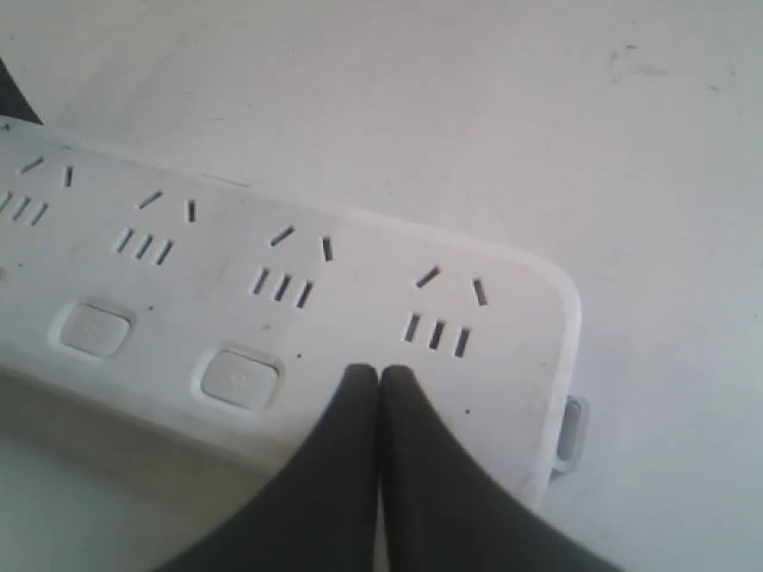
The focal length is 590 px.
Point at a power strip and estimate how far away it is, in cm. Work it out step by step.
Position in the image: (199, 306)
Edge pixels: (234, 455), (299, 204)
Apparent size = sqrt((299 - 234)^2 + (455 - 204)^2) = 259 px
Physical size ≈ 6.0 cm
Depth = focal length * physical size / apparent size = 590 * 6.0 / 259 = 13.7 cm
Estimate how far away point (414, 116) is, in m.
0.21
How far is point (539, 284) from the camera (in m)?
0.13
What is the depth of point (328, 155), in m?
0.21
